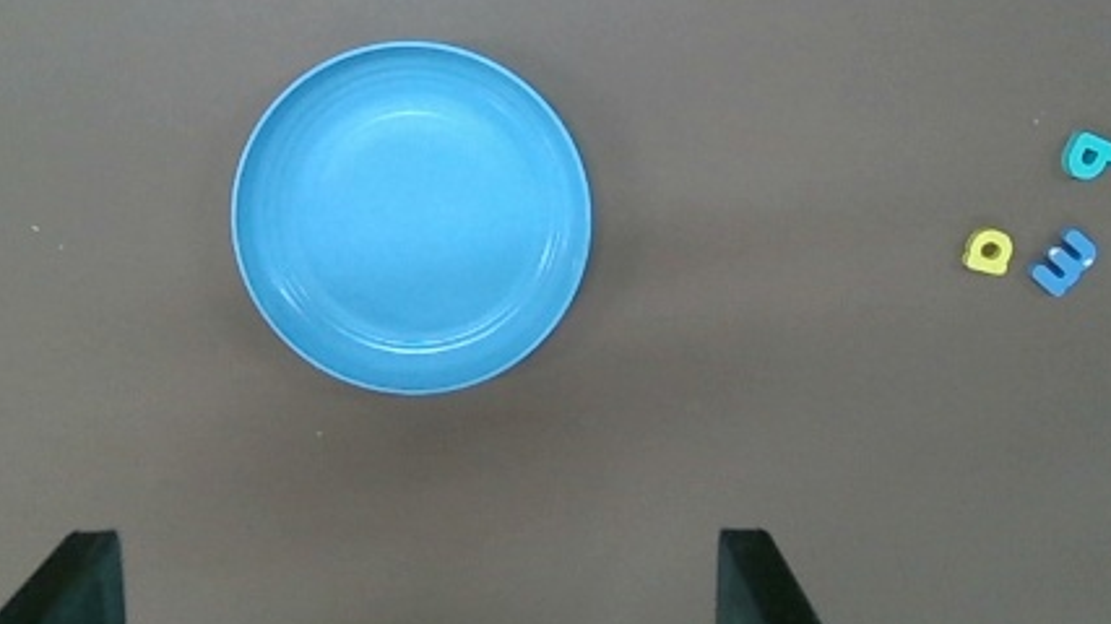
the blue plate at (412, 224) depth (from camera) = 57 cm
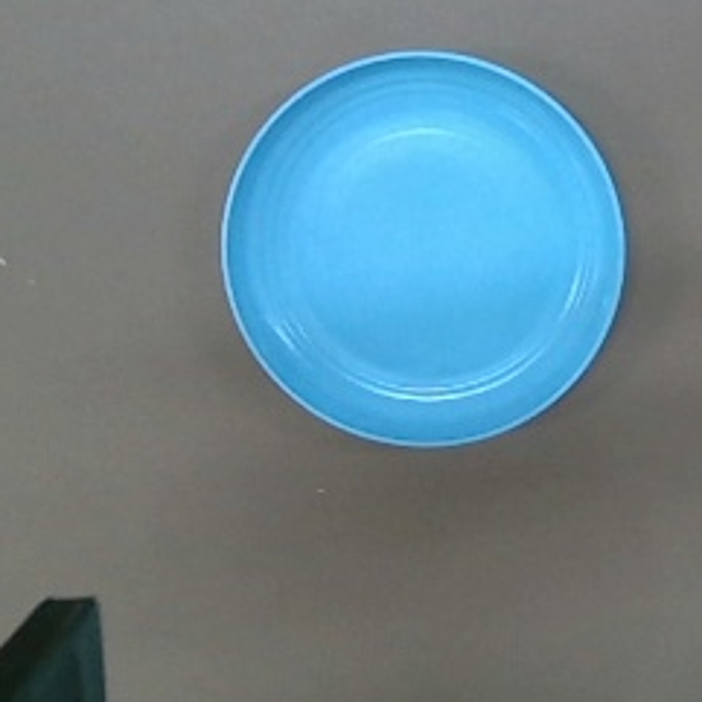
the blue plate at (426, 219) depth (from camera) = 57 cm
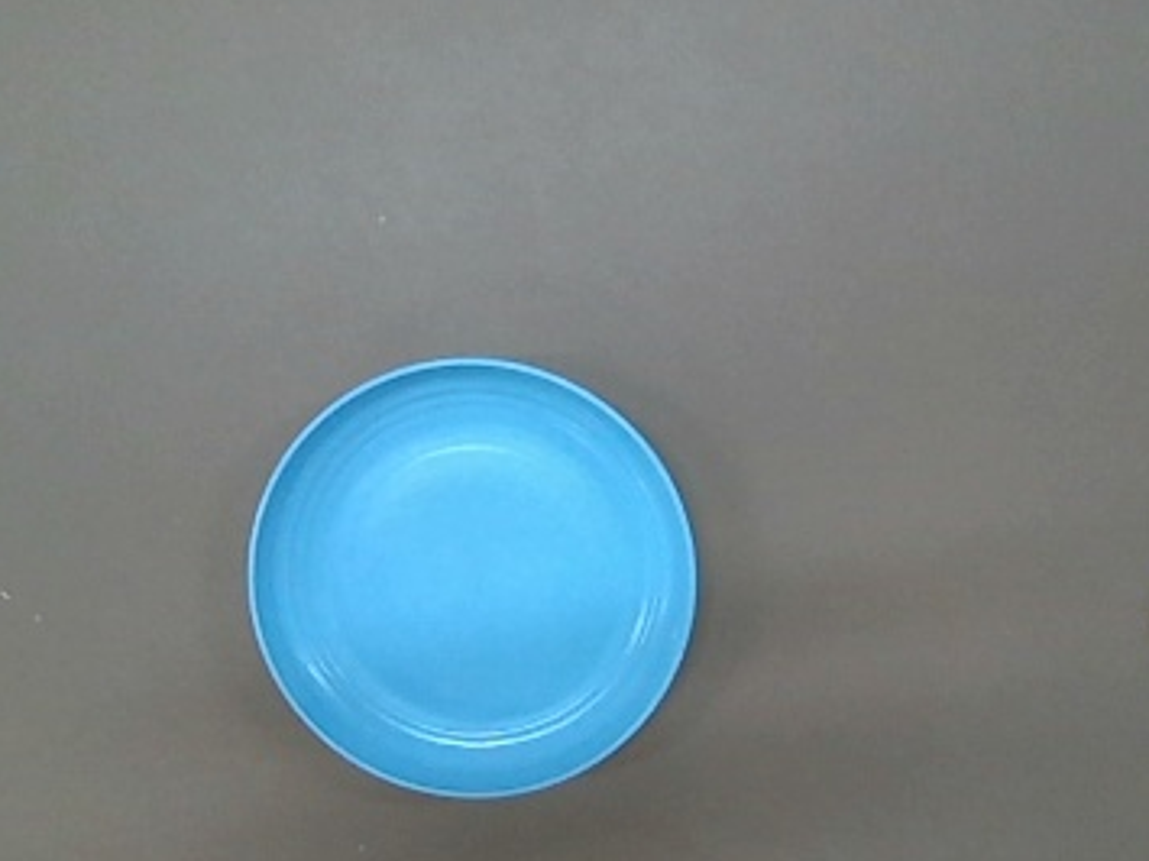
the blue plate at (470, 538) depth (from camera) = 57 cm
